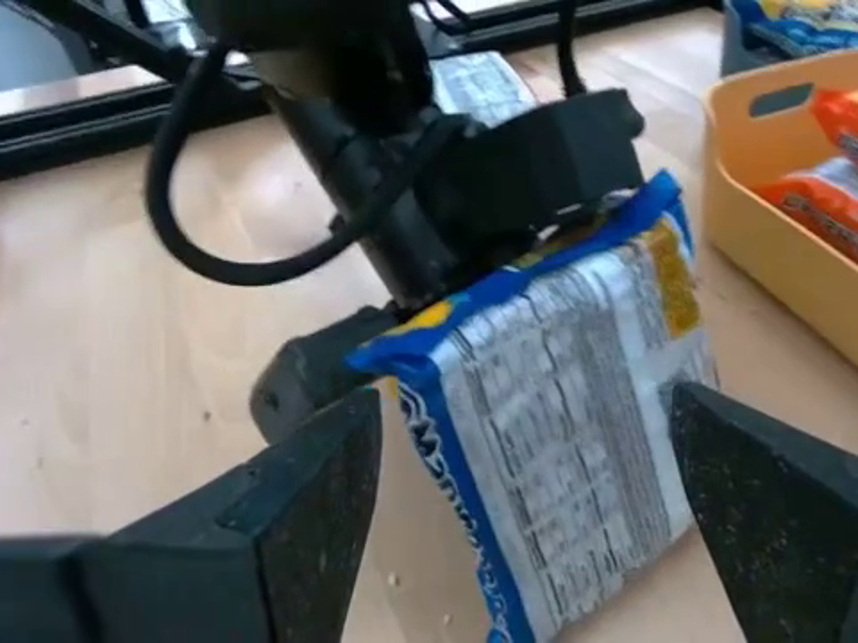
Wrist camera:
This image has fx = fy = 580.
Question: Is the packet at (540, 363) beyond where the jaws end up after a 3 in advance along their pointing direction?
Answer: No.

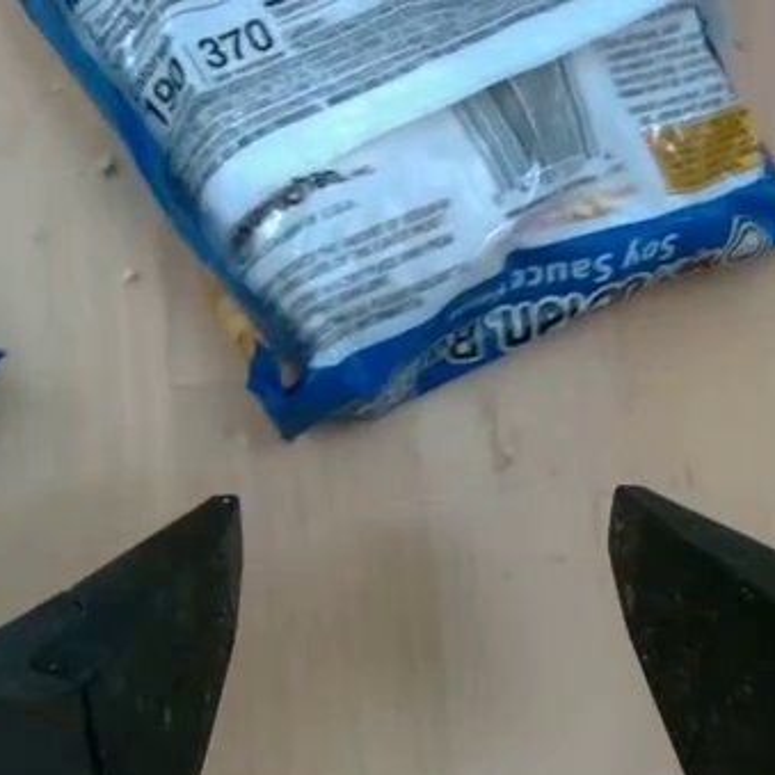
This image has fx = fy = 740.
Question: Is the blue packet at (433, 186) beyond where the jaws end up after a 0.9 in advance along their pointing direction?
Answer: Yes.

